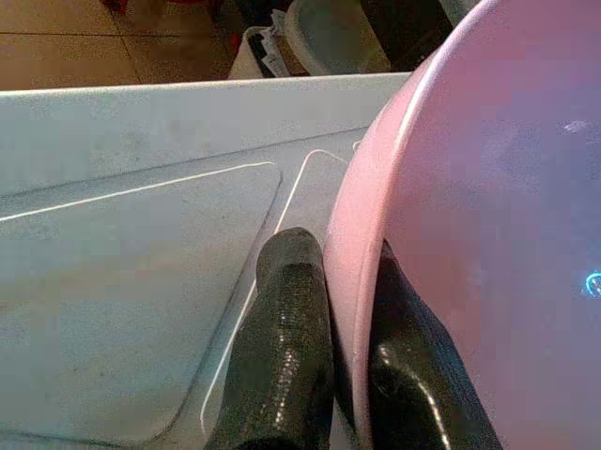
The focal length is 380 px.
Estimate, in the real 3D scene, the distance from the spot at pixel <99, 51> to the spot at pixel <95, 304>. [centimetres] Round it. Tell me briefly.
=> Roughly 91 centimeters.
Need depth of the spot at pixel <130, 388> from the camera. [centimetres] Round it. Tell me briefly.
=> That's 10 centimeters.
Determine whether the spot at pixel <47, 204> is located at a distance greater than 20 centimeters from the camera. True or false?
=> False
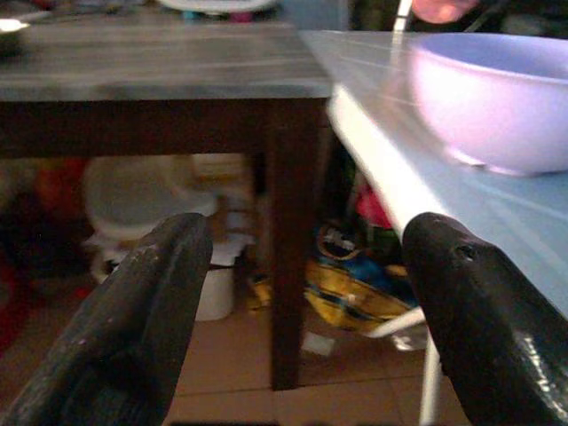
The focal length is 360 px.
Estimate, in the real 3D scene, the distance from the spot at pixel <315, 266> to the spot at pixel <377, 339>. [centimetres] Round it. Tell me briefly.
=> Roughly 25 centimeters.
Need depth of the spot at pixel <362, 88> from the camera. [centimetres] Round it. Tell me briefly.
=> That's 37 centimeters.
Determine whether the spot at pixel <440, 196> is located at a distance greater than 10 centimeters from the camera. True or false?
=> True
